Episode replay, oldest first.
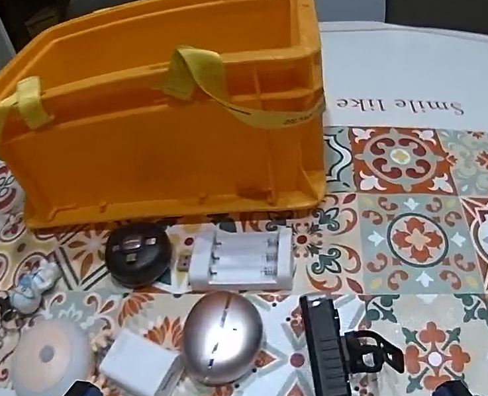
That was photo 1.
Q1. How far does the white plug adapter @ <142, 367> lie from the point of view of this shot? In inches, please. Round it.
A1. Approx. 9 inches

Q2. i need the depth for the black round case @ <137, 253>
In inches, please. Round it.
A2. Approx. 12 inches

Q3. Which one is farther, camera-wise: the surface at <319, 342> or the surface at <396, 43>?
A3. The surface at <396, 43>

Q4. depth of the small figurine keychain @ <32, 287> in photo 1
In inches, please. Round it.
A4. Approx. 12 inches

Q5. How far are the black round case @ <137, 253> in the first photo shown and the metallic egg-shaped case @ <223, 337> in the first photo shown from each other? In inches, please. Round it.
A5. Approx. 4 inches

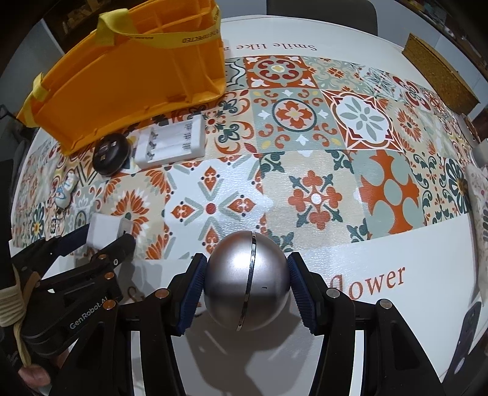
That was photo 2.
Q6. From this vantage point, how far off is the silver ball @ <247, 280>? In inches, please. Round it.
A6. Approx. 4 inches

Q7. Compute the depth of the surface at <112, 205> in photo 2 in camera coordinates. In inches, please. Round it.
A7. Approx. 7 inches

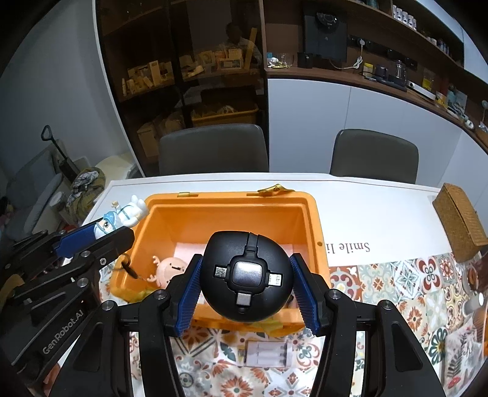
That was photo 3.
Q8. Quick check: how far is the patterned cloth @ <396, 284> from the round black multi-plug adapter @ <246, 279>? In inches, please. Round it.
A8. Approx. 16 inches

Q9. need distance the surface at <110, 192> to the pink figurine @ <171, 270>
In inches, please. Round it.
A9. Approx. 20 inches

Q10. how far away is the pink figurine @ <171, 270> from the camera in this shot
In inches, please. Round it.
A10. Approx. 12 inches

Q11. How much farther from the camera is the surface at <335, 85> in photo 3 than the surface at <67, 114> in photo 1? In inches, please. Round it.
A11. 14 inches

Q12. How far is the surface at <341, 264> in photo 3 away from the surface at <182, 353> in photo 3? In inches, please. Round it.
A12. Approx. 14 inches

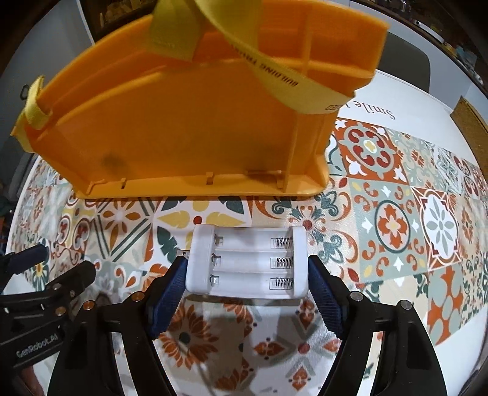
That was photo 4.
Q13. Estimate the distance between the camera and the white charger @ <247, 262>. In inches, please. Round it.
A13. Approx. 5 inches

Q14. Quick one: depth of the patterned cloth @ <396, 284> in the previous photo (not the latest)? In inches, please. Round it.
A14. Approx. 12 inches

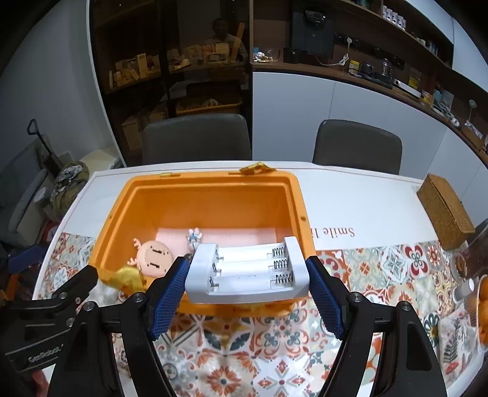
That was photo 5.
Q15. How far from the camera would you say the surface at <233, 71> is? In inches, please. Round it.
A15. Approx. 47 inches

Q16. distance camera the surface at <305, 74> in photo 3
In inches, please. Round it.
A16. Approx. 25 inches

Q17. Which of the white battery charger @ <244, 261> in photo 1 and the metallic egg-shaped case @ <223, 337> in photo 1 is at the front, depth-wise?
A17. The metallic egg-shaped case

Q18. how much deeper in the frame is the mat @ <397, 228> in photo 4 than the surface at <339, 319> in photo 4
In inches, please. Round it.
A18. Approx. 3 inches

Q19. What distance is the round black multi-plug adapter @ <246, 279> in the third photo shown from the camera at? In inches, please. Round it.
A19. Approx. 4 inches

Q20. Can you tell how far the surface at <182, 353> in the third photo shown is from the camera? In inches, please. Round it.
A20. Approx. 10 inches

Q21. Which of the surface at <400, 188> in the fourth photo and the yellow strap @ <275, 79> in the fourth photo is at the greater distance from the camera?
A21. The surface at <400, 188> in the fourth photo

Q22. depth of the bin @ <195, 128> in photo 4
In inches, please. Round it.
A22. Approx. 4 inches

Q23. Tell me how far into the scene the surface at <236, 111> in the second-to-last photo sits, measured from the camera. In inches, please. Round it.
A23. Approx. 3 inches

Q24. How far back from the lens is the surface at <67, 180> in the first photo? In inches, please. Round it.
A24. Approx. 13 inches

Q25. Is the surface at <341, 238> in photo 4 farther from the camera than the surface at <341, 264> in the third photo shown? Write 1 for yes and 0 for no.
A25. 0

